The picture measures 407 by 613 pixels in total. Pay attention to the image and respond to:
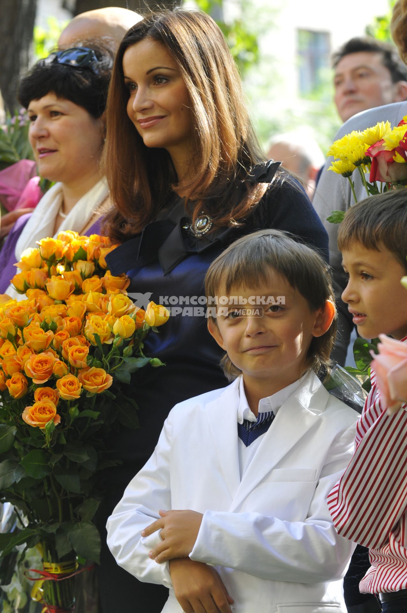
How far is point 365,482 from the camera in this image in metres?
3.05

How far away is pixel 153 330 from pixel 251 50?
596 inches

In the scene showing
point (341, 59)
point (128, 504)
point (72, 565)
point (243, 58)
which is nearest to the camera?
point (128, 504)

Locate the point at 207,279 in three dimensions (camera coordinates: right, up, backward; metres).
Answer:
(0.01, 0.07, -3.95)

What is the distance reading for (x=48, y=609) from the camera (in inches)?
175

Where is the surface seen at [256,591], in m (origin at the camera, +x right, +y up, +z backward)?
(0.12, -0.64, -3.30)

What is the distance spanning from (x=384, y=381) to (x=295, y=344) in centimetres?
160

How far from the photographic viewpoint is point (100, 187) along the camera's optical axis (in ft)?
19.7

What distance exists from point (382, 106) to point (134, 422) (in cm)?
151

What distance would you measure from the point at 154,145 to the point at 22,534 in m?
1.38

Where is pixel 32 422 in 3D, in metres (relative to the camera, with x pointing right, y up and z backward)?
(-0.46, -0.31, -3.91)

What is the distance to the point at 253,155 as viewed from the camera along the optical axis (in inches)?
189

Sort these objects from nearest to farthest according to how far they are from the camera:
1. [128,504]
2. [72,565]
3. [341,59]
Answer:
1. [128,504]
2. [72,565]
3. [341,59]

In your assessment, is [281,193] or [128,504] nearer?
[128,504]

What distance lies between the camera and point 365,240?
313cm

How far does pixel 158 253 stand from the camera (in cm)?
464

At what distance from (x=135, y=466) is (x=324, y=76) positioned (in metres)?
42.7

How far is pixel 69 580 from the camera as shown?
176 inches

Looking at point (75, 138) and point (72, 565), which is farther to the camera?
point (75, 138)

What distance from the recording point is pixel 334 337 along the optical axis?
3.93 meters

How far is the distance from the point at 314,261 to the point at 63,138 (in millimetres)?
2478

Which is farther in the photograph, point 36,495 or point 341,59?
point 341,59

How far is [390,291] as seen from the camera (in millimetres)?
3086
